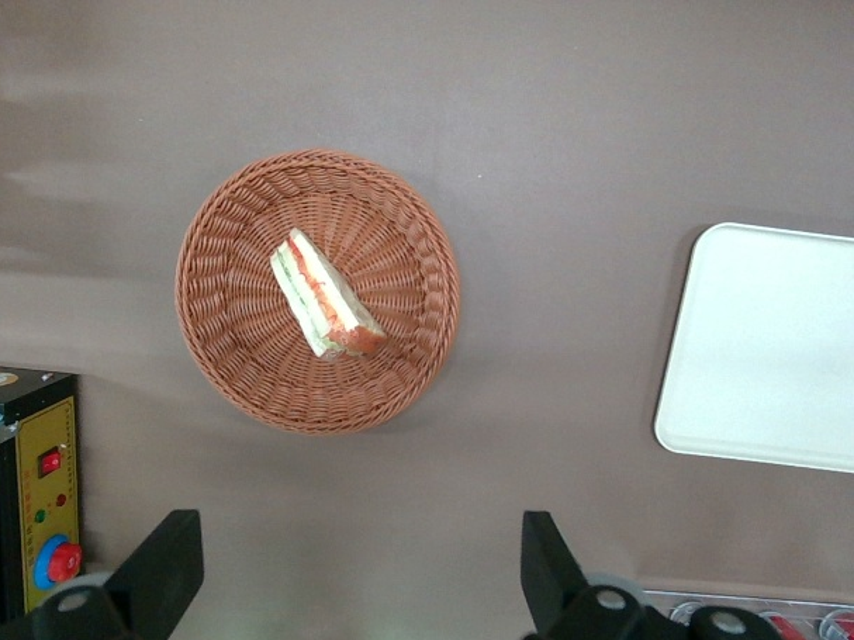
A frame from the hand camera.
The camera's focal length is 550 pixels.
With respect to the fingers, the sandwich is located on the left.
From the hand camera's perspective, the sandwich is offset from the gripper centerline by 3.9 cm up.
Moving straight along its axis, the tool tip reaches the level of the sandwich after 35.9 cm.
